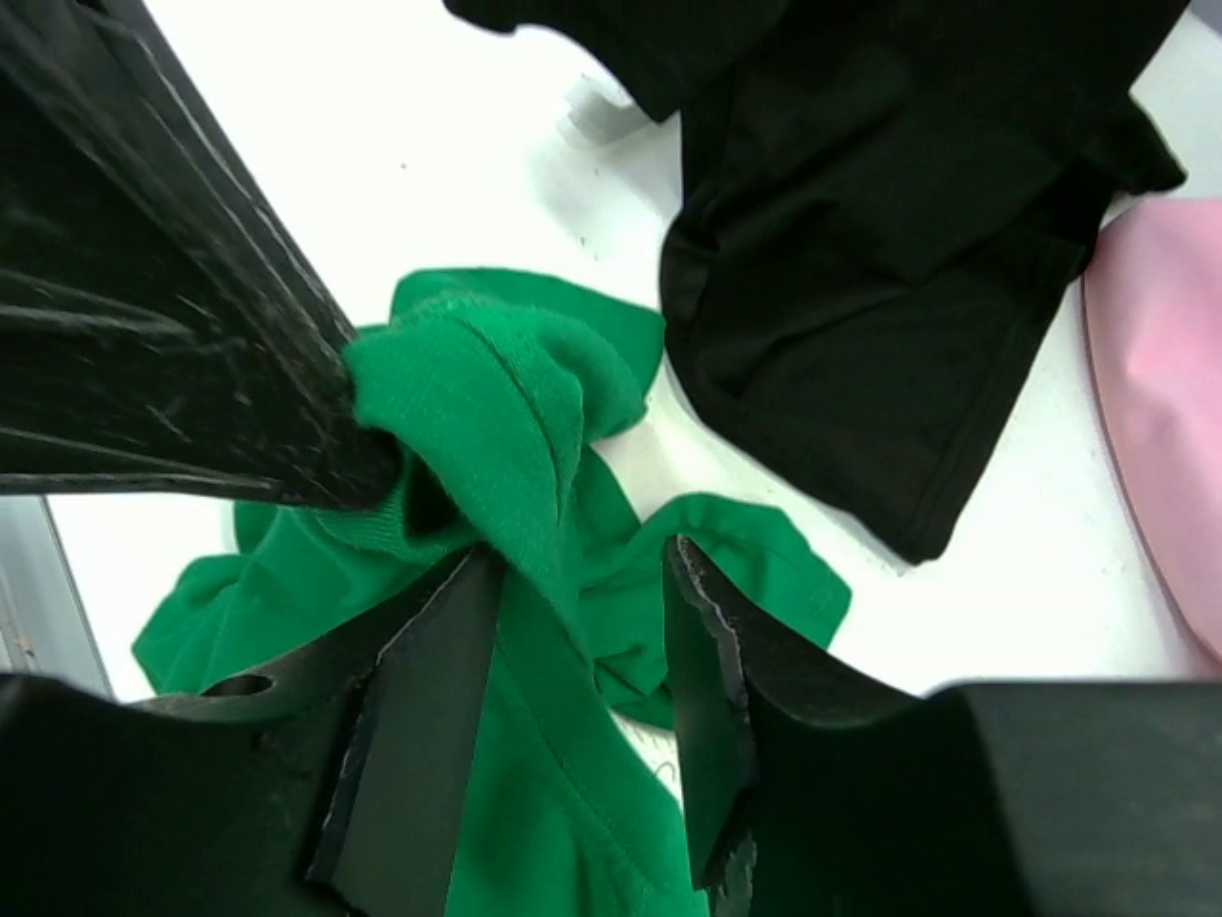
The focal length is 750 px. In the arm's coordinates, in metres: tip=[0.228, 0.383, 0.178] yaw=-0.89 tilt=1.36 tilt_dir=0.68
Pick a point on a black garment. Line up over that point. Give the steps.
Black garment: at (905, 167)
Going straight down, the gripper lands at: (575, 698)
Error right in the picture ≈ 0.153 m
Error up in the picture ≈ 0.246 m
Picture right, in the arm's axes = (cos(yaw), sin(yaw)) = (cos(-0.89), sin(-0.89)) = (0.629, -0.777)
Picture up, in the arm's axes = (-sin(yaw), cos(yaw)) = (0.777, 0.629)
Move = error right × picture right + error up × picture up = 0.153 × (0.629, -0.777) + 0.246 × (0.777, 0.629) = (0.287, 0.036) m
New position = tip + move = (0.228, 0.383) + (0.287, 0.036) = (0.515, 0.419) m
Distance to move = √(0.287² + 0.036²) = 0.289 m
Already lined up (within 0.02 m)? 0.289 ≥ 0.02, so no
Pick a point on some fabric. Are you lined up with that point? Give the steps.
Fabric: at (499, 371)
Going straight down, the gripper lands at: (575, 698)
Error right in the picture ≈ -0.013 m
Error up in the picture ≈ 0.009 m
Picture right, in the arm's axes = (cos(yaw), sin(yaw)) = (cos(-0.89), sin(-0.89)) = (0.629, -0.777)
Picture up, in the arm's axes = (-sin(yaw), cos(yaw)) = (0.777, 0.629)
Move = error right × picture right + error up × picture up = -0.013 × (0.629, -0.777) + 0.009 × (0.777, 0.629) = (-0.001, 0.016) m
New position = tip + move = (0.228, 0.383) + (-0.001, 0.016) = (0.227, 0.399) m
Distance to move = √((-0.001)² + 0.016²) = 0.016 m
Lined up (within 0.02 m)? 0.016 < 0.02, so yes
